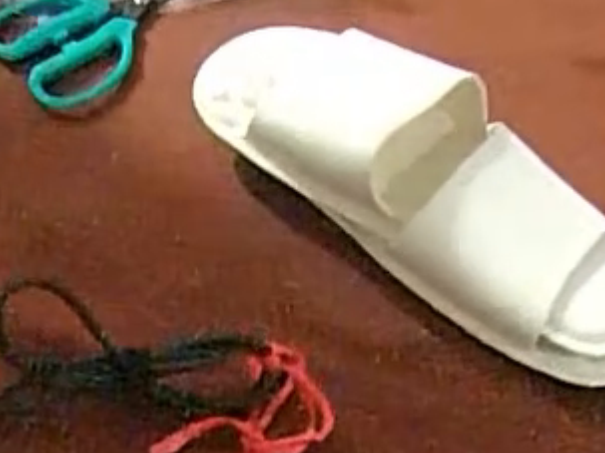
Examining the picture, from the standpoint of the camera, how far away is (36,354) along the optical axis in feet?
1.806

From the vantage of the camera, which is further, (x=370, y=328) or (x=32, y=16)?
(x=32, y=16)

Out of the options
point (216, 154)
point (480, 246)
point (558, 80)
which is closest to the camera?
point (480, 246)

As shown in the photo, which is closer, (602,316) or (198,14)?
(602,316)

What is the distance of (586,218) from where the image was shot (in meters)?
0.626

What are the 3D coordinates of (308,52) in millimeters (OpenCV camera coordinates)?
(3, -101, 655)

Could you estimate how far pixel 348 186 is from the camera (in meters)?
0.605

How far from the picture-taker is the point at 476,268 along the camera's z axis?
58.8cm

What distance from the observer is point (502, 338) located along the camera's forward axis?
0.602m

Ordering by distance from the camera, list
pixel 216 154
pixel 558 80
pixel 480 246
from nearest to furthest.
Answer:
pixel 480 246 → pixel 216 154 → pixel 558 80

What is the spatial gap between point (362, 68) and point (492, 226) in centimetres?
11.5

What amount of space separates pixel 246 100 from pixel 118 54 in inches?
4.04

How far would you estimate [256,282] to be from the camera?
24.98 inches

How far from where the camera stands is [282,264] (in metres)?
0.632

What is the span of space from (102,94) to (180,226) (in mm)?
100

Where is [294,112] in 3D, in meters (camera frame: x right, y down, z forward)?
(-0.005, -0.062, 0.611)

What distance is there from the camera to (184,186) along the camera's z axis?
25.76 inches

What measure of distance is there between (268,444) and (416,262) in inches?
5.00

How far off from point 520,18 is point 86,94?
0.930 ft

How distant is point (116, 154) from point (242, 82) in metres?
0.090

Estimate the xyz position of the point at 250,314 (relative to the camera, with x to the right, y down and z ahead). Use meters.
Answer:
(-0.030, 0.050, 0.633)

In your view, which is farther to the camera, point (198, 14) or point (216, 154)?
point (198, 14)

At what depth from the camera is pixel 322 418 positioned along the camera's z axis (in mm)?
560
